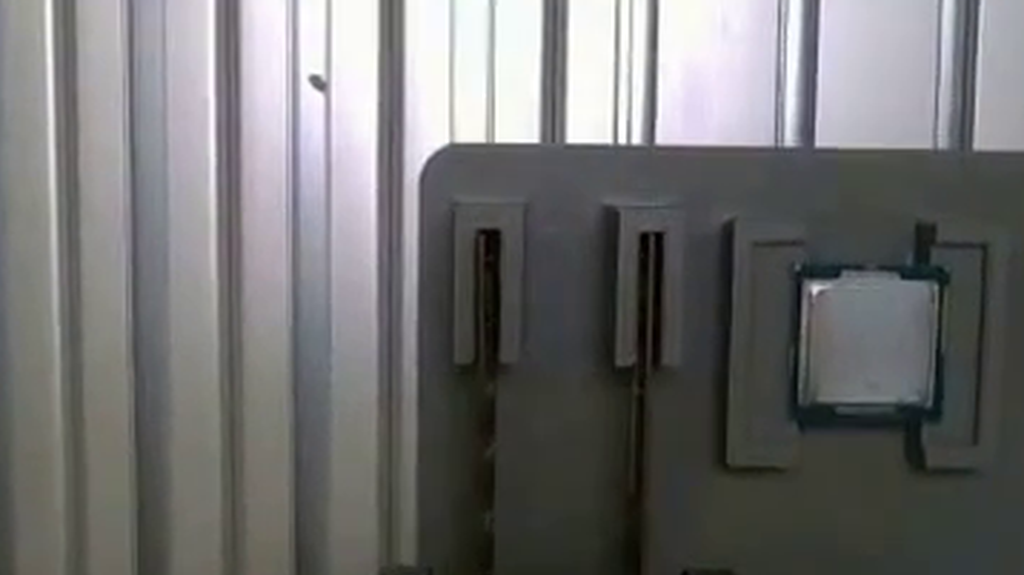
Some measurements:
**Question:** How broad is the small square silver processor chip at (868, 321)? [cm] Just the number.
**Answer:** 3

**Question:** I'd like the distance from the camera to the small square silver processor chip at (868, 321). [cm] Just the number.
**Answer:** 26

